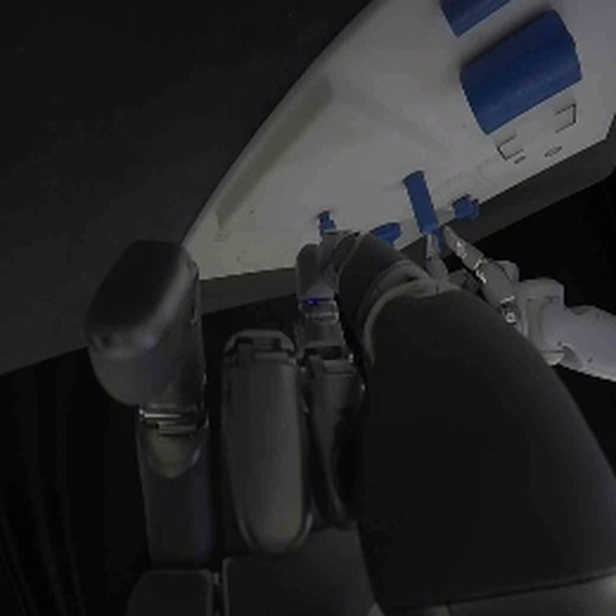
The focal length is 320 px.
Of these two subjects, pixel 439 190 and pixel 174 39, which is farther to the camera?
pixel 439 190

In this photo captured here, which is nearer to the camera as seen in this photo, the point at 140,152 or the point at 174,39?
the point at 174,39

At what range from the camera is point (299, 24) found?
10.1 cm

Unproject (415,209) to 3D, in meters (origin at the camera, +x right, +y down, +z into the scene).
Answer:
(0.077, -0.059, 0.220)

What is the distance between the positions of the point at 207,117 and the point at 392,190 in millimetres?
156

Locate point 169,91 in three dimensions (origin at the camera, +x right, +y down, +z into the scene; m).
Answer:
(-0.056, -0.066, 0.110)

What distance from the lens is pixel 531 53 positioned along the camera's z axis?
10.3 cm

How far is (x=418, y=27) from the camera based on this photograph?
0.11m

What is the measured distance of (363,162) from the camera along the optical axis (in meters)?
0.18

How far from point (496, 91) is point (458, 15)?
1.85 inches

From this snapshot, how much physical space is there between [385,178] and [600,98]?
21.4cm

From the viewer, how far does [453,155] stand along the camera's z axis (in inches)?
9.11

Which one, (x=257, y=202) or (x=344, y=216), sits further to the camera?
(x=344, y=216)

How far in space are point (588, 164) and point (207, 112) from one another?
23.19 inches

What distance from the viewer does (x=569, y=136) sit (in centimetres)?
23.9

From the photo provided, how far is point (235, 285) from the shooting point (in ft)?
1.26

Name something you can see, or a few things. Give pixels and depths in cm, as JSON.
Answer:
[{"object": "board", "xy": [394, 119], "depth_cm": 15.8}]

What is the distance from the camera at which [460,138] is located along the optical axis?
0.689 feet
